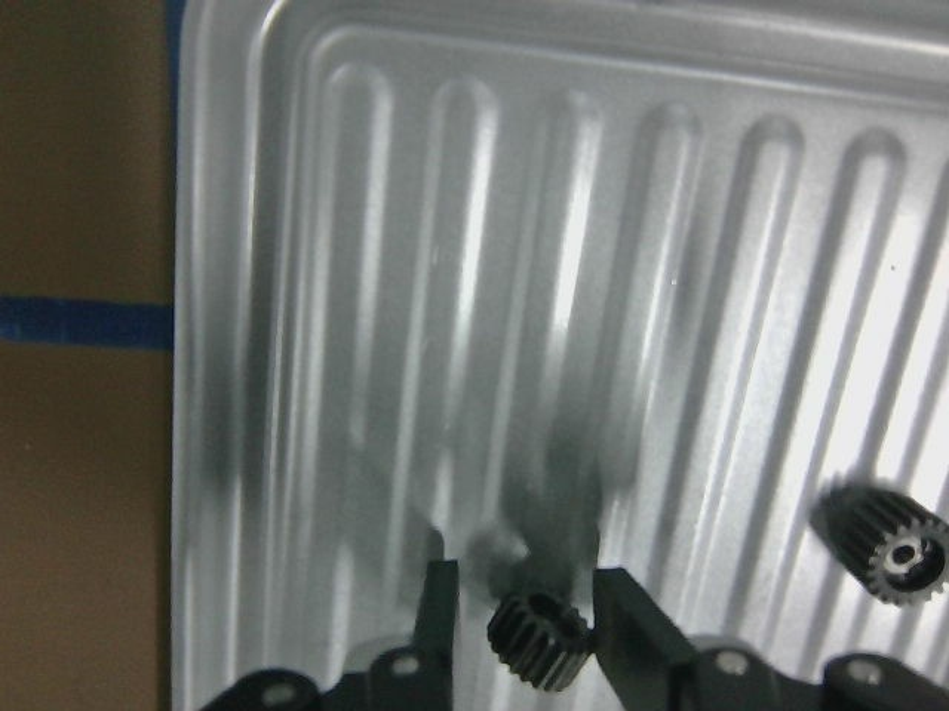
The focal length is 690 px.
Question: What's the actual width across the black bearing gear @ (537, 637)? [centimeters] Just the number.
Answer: 2.1

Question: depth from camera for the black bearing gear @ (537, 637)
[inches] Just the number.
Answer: 5.6

